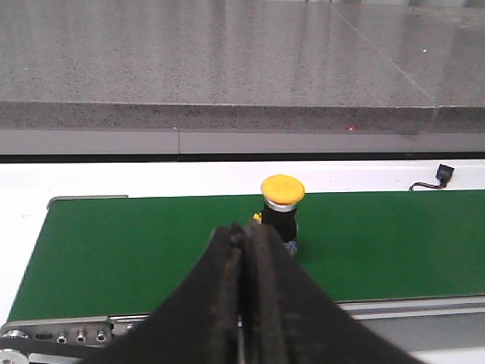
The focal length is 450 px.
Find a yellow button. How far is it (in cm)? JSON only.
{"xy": [282, 189], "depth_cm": 38.7}
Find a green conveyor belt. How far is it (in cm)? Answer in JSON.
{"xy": [111, 257], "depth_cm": 40.4}
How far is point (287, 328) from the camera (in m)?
0.069
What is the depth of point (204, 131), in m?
0.651
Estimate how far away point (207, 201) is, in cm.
48.1
